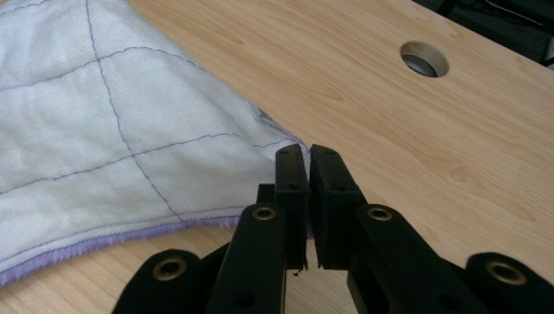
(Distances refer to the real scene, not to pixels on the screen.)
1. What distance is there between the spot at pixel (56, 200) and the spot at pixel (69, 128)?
4.2 cm
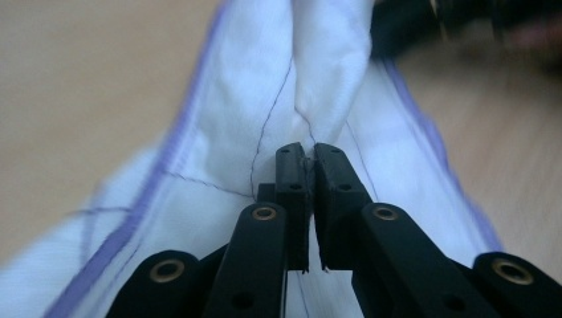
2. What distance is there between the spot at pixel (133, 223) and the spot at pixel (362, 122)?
11.9 cm
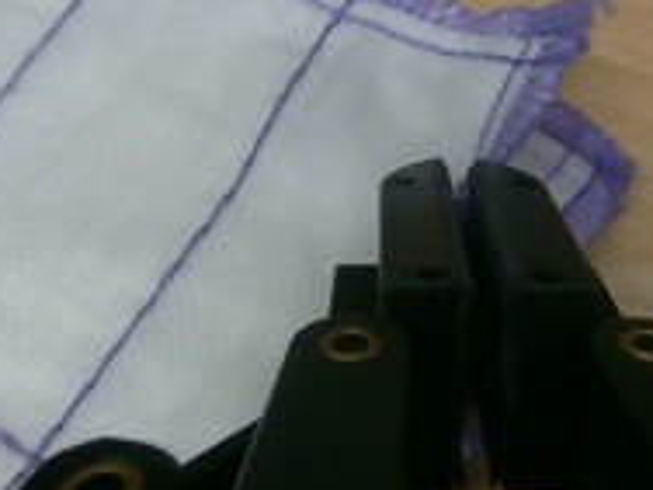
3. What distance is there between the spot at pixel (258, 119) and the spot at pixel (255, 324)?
4.4 cm
